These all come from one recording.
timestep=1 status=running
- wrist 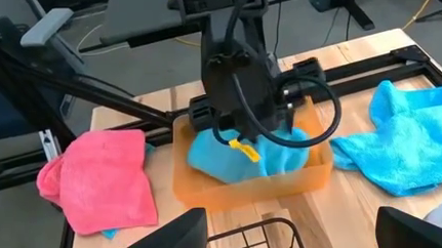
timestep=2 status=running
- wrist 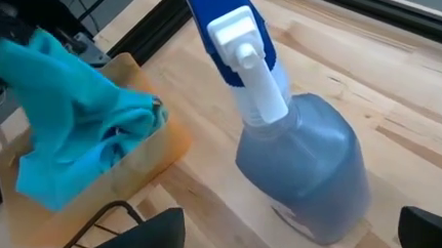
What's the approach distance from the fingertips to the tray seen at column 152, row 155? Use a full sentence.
Ignoring sideways offset, the tray seen at column 152, row 155 is ahead of the fingertips along the tool axis by 12.4 inches.

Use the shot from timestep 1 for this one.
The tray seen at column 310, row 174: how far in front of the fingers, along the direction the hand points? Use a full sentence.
Projected onto the approach axis, the distance from the fingertips to the tray seen at column 310, row 174 comes to 14.9 inches.

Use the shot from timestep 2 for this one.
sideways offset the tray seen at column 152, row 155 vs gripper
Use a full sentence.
To line the gripper up with the tray seen at column 152, row 155, it needs to move 6.2 inches left.

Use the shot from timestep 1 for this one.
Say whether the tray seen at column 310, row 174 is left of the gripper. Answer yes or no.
No.

